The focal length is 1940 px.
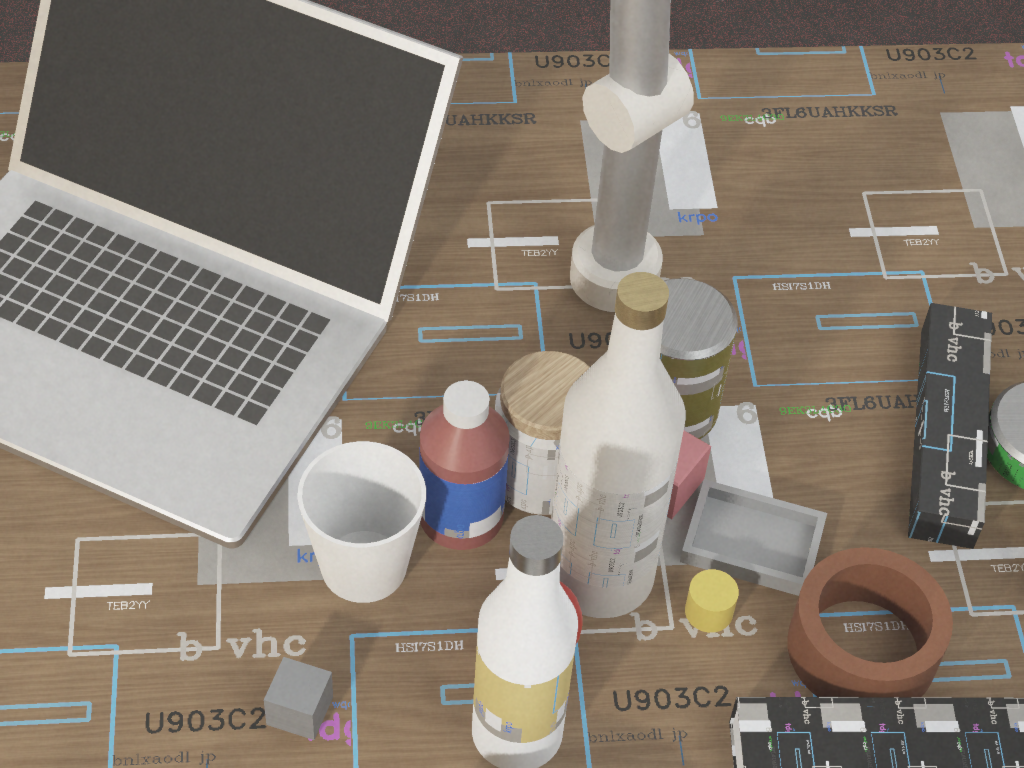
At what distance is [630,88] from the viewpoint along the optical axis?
4.372 feet

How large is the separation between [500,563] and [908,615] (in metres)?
0.283

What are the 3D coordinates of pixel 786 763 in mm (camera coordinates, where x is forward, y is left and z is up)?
(1231, -174, -241)

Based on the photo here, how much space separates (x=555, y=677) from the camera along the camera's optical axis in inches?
46.10

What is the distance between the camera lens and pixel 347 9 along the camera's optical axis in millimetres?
3054

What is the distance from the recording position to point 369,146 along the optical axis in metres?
1.436

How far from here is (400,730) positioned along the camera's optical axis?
127.2 cm

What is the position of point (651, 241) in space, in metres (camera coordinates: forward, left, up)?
(1.499, -0.108, 0.110)

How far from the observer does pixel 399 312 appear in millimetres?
1489

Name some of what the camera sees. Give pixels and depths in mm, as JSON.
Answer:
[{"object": "cylinder", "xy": [711, 600], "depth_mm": 1311}, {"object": "bottle", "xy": [464, 468], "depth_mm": 1284}]

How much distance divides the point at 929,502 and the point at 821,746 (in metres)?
0.213

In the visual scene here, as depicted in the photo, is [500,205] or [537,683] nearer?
[537,683]

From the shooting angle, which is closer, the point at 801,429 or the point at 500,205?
the point at 801,429

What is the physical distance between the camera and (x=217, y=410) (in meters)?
1.409

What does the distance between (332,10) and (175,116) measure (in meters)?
0.156

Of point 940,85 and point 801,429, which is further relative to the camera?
point 940,85

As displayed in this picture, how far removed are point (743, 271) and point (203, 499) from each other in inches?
18.33

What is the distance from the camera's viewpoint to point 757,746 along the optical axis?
123.8 cm
